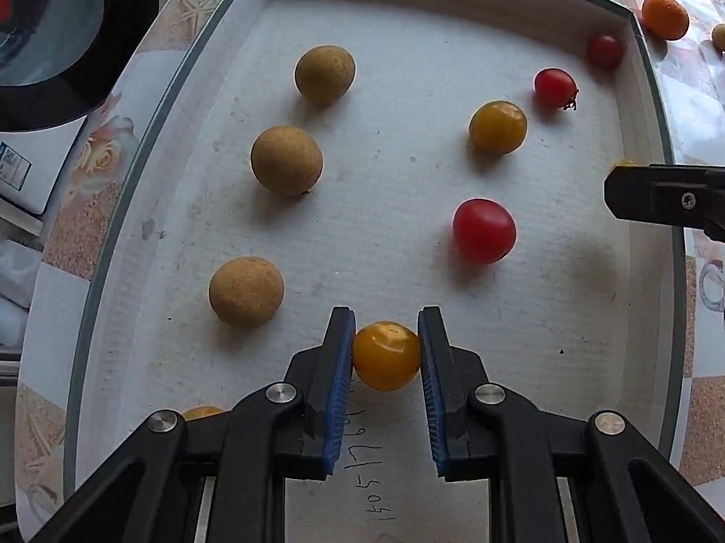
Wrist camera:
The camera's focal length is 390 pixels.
The yellow tomato at column 384, row 350 is the target. Which way does the shallow tray at column 579, row 318 have to move in the image to reach it, right or left?
A) left
B) right
A
Toward the shallow tray at column 579, row 318, does the red cherry tomato at column 483, row 227 need to move up or down in the image?
A) down
B) up
A
Would the robot find the red cherry tomato at column 483, row 227 narrow enough for its fingers, which open to 1.8 in?
A) Yes
B) No
A
To place the yellow tomato at column 384, row 350 at the red cherry tomato at column 483, row 227, would a person move it down or up in the picture?
A) down
B) up
B
Horizontally speaking, does the red cherry tomato at column 483, row 227 need to move left or right to be in the middle of the image?
A) left
B) right
A
